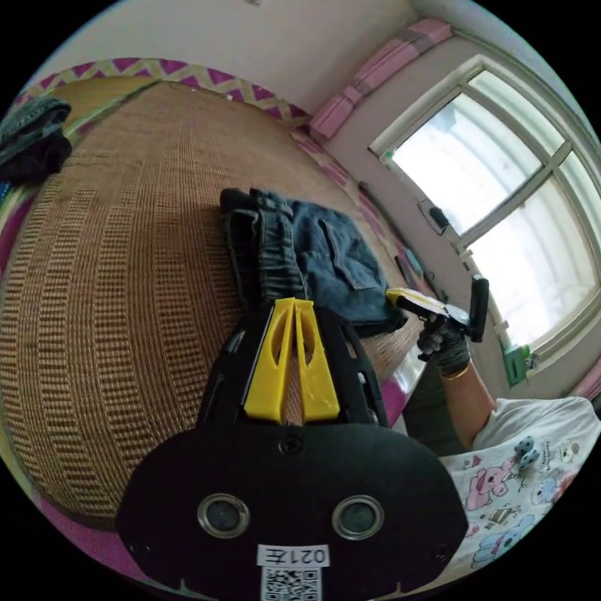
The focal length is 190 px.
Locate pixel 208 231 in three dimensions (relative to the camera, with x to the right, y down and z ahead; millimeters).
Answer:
(-109, -82, 204)

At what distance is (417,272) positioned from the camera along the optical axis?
84.3 centimetres

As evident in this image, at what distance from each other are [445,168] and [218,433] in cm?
164.9

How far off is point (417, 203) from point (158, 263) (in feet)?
4.457

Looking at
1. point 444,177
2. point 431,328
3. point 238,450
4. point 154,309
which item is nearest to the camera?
point 238,450

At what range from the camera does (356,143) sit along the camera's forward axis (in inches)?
45.08

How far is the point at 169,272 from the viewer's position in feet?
0.502

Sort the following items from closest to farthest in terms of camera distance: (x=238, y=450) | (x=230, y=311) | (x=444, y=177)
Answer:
1. (x=238, y=450)
2. (x=230, y=311)
3. (x=444, y=177)

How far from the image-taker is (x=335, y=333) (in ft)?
0.306

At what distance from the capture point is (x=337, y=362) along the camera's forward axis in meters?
0.079

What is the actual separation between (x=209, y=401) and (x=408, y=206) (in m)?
1.381

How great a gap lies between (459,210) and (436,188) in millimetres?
217

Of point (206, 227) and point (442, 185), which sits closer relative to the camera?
point (206, 227)

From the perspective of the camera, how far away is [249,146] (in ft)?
1.409

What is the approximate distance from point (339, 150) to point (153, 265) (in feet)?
5.473

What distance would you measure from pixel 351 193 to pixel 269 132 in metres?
0.488

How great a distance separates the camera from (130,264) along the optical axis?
0.130 m

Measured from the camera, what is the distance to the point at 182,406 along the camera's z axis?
0.370 ft

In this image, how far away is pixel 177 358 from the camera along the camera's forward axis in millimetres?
128

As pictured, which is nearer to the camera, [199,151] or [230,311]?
[230,311]

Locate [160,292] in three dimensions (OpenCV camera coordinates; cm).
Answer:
(-12.2, -0.7, 14.0)

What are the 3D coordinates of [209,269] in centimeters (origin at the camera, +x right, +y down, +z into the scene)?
(-9.3, -3.2, 18.2)

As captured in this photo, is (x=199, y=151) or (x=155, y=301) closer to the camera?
(x=155, y=301)
